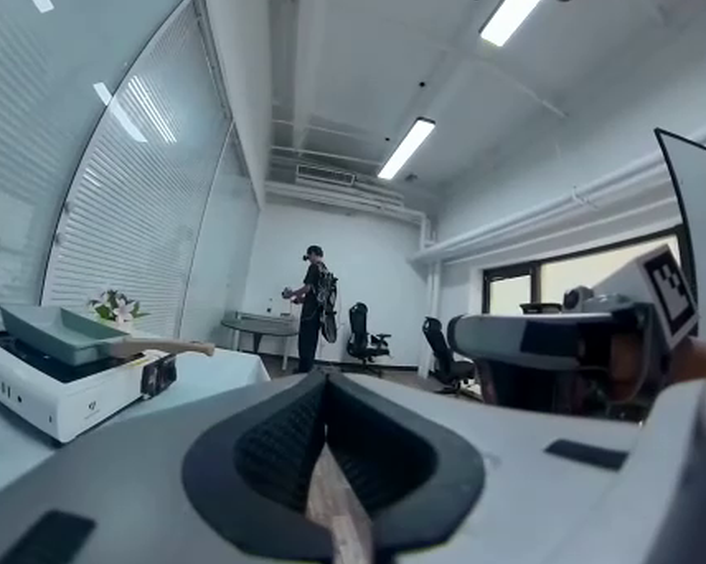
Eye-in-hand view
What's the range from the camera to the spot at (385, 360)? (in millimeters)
4233 millimeters
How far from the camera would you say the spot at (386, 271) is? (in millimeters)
4432 millimeters
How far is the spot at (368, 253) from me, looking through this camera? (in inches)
172.4 inches
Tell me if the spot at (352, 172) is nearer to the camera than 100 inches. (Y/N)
N
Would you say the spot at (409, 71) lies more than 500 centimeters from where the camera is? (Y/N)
N
